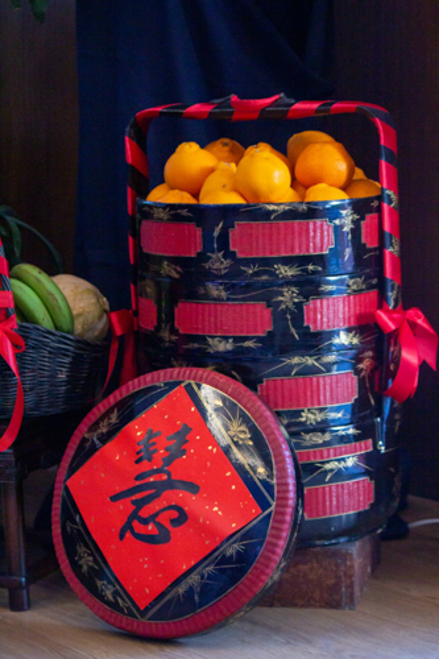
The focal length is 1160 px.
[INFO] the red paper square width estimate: 0.23 metres
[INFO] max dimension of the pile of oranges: 0.31 metres
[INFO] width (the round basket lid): 0.37 metres
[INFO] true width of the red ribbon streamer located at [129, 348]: 0.04 metres
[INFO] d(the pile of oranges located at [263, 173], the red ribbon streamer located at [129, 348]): 0.38 metres
